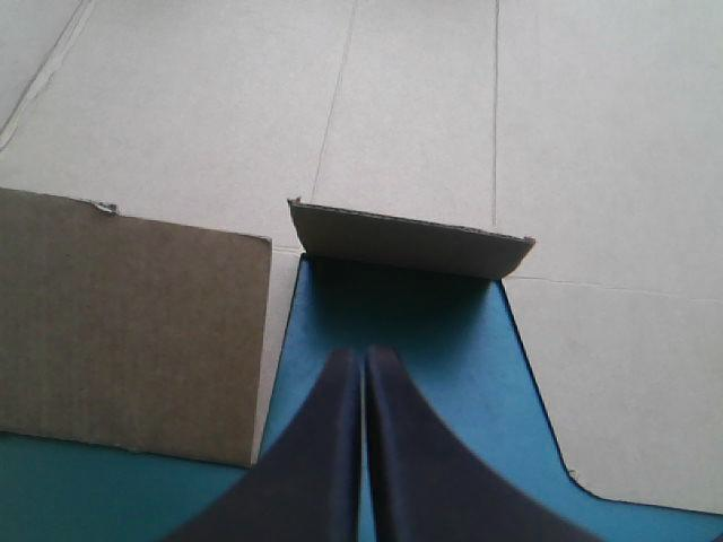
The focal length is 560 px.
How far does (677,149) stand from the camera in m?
0.34

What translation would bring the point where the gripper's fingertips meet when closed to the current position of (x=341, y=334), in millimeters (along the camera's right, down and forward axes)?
(-9, 12, 145)

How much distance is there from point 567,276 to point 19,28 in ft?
1.20

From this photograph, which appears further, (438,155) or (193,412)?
(438,155)

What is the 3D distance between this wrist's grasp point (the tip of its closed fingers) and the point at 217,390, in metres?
0.13

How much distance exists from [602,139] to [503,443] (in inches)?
7.67

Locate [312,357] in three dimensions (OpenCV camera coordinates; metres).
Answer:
(-0.021, 0.053, 0.259)

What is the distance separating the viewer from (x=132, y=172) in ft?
1.01

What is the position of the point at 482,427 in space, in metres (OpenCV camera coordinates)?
(0.055, 0.081, 0.246)

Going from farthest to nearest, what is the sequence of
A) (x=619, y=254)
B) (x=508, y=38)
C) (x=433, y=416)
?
(x=508, y=38) > (x=619, y=254) > (x=433, y=416)

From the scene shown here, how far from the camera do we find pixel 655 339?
272 mm

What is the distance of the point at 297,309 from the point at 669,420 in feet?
0.58

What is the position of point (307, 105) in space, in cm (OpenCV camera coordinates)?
(-3.0, -8.4, 34.0)

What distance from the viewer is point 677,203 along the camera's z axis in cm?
31.5

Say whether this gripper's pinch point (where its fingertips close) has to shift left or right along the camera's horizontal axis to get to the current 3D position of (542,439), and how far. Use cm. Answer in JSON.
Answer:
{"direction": "right", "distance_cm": 7.9}

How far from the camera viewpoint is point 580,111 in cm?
34.8

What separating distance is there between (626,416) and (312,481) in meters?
0.23

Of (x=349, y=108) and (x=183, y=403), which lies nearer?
(x=183, y=403)

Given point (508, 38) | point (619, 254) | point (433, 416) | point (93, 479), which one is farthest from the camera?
point (508, 38)

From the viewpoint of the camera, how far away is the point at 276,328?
26.5cm

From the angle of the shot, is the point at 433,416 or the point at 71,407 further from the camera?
the point at 71,407

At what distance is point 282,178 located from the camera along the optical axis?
0.31 metres

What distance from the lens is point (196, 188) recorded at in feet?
1.00

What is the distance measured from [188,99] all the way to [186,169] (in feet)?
0.18

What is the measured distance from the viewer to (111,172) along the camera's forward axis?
30.7cm

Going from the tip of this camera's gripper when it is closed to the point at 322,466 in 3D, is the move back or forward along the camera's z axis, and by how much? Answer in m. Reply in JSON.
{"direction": "back", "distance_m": 0.046}

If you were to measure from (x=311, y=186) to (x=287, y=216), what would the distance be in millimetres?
23
